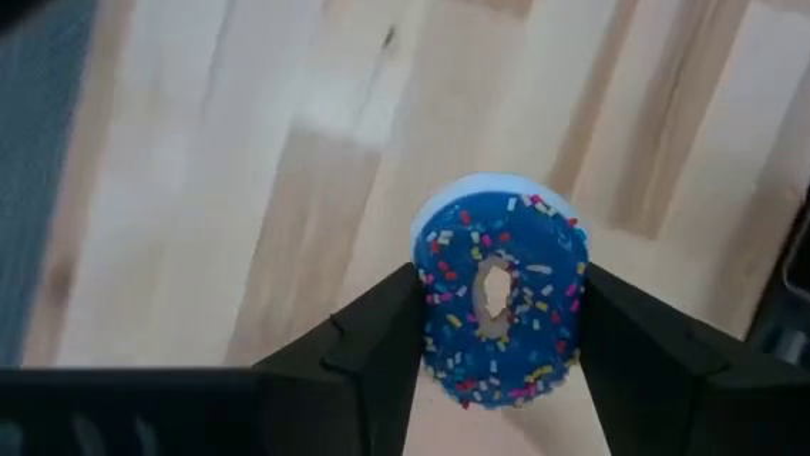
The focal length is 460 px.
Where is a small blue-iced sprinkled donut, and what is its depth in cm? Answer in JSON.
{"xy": [498, 221], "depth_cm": 9.5}
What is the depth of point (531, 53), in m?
0.20
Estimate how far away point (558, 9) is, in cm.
19.3
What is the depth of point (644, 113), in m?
0.20
